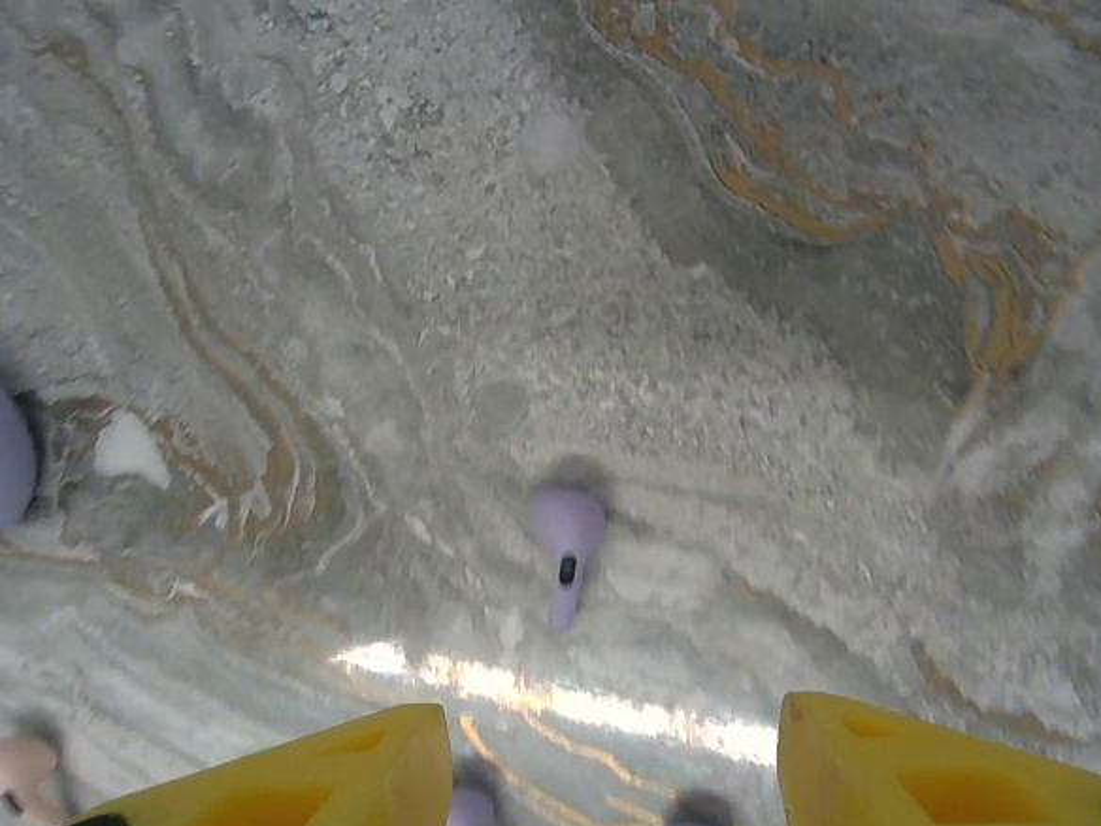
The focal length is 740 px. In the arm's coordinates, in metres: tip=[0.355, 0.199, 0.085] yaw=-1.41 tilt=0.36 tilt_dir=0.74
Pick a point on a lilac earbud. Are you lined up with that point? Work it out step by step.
Lilac earbud: at (568, 517)
Spot straight below the gripper: (675, 572)
Error right in the image ~ -0.022 m
Error up in the image ~ 0.013 m
Image right, in the arm's axes = (cos(yaw), sin(yaw)) = (cos(-1.41), sin(-1.41)) = (0.160, -0.987)
Image up, in the arm's axes = (-sin(yaw), cos(yaw)) = (0.987, 0.160)
Move = error right * image right + error up * image up = -0.022 * (0.160, -0.987) + 0.013 * (0.987, 0.160) = (0.009, 0.024) m
Goal = tip + move = (0.355, 0.199) + (0.009, 0.024) = (0.364, 0.223) m
Distance to move = sqrt(0.009**2 + 0.024**2) = 0.026 m
Lined up (within 0.02 m)? 0.026 >= 0.02, so no
